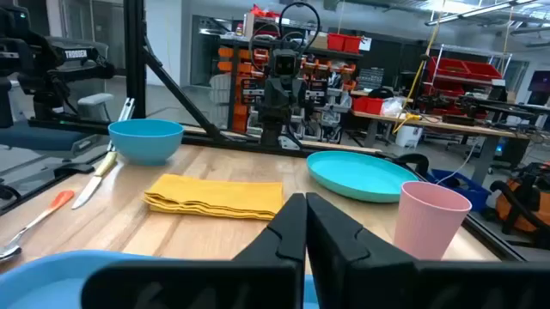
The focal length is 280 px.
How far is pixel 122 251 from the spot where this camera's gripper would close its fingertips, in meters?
0.32

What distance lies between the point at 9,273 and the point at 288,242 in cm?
33.7

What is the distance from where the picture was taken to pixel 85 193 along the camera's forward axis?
446mm

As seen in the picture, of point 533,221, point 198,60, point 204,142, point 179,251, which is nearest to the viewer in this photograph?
point 179,251

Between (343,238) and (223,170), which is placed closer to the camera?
(343,238)

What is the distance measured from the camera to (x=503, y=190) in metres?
2.24

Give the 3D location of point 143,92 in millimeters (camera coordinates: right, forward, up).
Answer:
(-341, 709, 162)

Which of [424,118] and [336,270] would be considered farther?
[424,118]

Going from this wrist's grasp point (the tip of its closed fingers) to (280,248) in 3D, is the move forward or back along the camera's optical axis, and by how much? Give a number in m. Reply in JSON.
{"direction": "back", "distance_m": 0.046}

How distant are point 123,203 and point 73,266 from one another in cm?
15.9

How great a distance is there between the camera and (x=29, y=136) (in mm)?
1434

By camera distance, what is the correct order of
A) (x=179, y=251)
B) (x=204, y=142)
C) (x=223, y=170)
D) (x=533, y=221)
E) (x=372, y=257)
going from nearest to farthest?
(x=372, y=257), (x=179, y=251), (x=223, y=170), (x=204, y=142), (x=533, y=221)

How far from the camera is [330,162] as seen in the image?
704 mm

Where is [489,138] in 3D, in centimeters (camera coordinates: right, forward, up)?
(204.3, 264.2, 16.1)

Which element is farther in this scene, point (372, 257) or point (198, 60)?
point (198, 60)

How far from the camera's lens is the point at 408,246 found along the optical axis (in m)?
0.35

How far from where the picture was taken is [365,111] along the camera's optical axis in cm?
230.6

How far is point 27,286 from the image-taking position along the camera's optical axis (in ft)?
0.87

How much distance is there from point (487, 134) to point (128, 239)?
2.78m

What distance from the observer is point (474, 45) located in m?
4.57

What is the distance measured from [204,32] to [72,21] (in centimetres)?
197.8

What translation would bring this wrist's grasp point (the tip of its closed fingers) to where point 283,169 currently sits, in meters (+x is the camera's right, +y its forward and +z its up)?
(0.006, 0.550, -0.015)

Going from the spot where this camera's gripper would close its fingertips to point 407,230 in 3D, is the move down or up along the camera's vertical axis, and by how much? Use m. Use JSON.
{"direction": "down", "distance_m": 0.076}

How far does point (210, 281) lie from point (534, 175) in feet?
9.24

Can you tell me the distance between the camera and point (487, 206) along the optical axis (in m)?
2.44

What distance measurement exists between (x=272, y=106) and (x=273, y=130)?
0.07 m

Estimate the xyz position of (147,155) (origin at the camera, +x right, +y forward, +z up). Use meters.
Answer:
(-0.257, 0.553, -0.001)
